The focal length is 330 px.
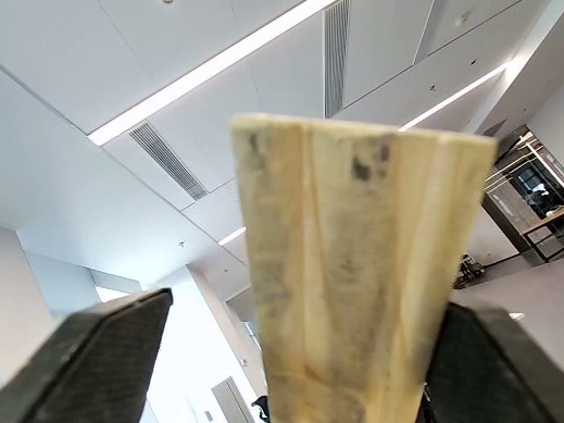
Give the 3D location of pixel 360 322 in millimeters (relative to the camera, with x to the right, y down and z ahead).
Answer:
(18, 25, 71)

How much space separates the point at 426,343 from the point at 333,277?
26 mm

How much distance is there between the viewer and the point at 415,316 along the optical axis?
6.8cm

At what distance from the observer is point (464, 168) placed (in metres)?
0.06

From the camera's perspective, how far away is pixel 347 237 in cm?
6.7

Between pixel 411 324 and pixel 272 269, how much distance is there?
1.31 inches

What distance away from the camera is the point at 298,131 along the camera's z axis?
6.6cm

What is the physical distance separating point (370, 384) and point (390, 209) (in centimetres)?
4.3

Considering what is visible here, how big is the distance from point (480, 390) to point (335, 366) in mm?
31

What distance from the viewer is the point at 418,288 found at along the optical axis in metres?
0.07

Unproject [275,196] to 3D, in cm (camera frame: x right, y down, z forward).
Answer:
(-0.1, -0.3, 6.7)

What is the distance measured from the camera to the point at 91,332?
6.2 cm

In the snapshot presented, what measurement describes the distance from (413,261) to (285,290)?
2.8cm

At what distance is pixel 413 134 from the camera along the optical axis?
0.209 ft

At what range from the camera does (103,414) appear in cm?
5.9

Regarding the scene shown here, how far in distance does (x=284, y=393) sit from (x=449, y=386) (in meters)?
0.04

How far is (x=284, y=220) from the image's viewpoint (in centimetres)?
6.9

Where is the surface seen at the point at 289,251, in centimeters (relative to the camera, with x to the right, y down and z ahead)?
(0.2, 0.9, 7.0)
